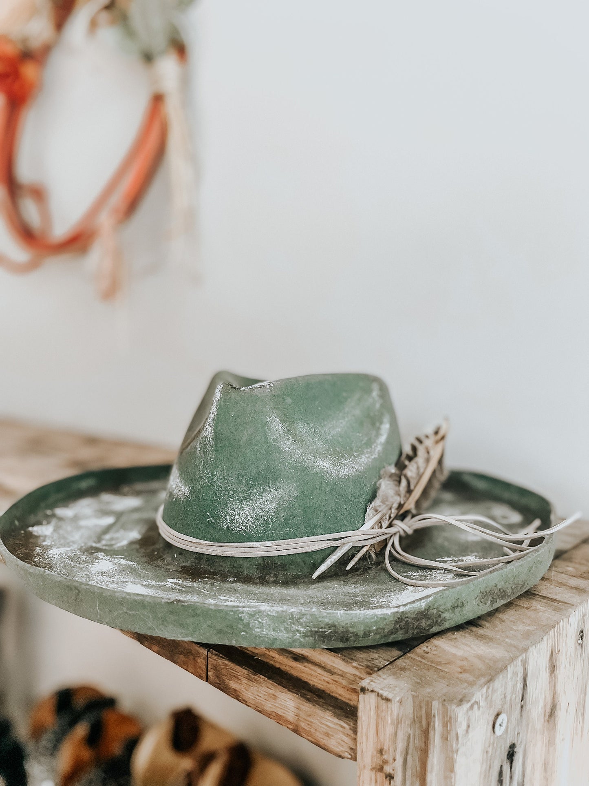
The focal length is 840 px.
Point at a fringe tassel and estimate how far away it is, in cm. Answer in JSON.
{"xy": [177, 139], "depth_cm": 98.4}
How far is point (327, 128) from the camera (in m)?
0.868
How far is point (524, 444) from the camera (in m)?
0.766
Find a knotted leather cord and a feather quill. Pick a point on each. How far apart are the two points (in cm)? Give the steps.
Knotted leather cord: at (392, 540), depth ≈ 57.8 cm
Feather quill: at (402, 488), depth ≈ 59.4 cm
Gap in the image plane ≈ 3.5 cm
Depth gap = 59.4 - 57.8 = 1.6 cm
Distance = √(gap in the image plane² + depth gap²) = √(3.5² + 1.6²) = 3.8 cm
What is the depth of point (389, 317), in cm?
84.2
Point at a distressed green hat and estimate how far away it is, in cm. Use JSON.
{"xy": [279, 463], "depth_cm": 55.7}
